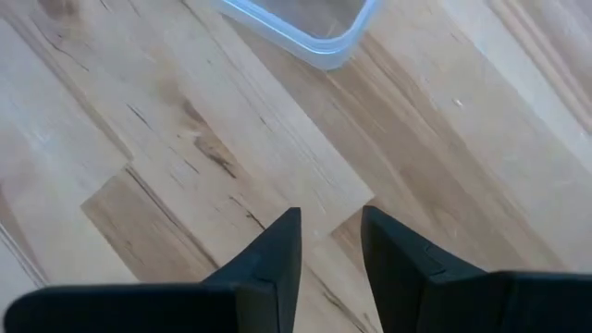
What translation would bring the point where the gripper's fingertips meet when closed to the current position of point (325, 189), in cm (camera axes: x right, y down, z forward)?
(0.2, -0.8, 5.1)

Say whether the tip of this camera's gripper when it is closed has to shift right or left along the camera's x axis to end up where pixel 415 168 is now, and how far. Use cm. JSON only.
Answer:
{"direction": "right", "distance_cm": 4.9}

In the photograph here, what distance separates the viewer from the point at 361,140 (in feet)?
0.518

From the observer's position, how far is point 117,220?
0.171 metres

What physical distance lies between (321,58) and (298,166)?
58mm

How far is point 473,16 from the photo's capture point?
0.151 m

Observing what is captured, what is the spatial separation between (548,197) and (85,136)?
0.827 ft

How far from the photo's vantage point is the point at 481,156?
0.502ft

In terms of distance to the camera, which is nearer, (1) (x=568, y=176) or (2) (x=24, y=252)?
(1) (x=568, y=176)

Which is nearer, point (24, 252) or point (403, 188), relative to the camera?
point (403, 188)

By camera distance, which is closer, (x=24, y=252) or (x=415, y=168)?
(x=415, y=168)

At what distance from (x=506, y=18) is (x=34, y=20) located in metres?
0.258

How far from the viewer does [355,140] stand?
158mm

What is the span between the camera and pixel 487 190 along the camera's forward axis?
6.03 inches

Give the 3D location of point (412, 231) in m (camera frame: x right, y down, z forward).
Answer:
(0.029, 0.016, 0.079)

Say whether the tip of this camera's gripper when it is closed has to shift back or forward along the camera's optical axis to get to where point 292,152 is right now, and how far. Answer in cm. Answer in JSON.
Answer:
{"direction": "forward", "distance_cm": 5.2}

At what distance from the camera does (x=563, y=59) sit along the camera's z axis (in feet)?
0.486

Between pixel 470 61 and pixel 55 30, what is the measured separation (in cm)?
23.0

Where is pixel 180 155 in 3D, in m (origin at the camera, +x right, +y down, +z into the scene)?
(-0.067, -0.008, 0.167)

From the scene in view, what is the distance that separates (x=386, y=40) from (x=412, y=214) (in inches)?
3.61

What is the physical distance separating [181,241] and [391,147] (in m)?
0.126

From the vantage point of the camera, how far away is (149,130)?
168 millimetres

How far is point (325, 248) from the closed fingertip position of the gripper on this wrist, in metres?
0.057

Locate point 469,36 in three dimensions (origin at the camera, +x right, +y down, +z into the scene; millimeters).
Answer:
(86, -68, 152)

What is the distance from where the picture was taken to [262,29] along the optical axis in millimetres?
160
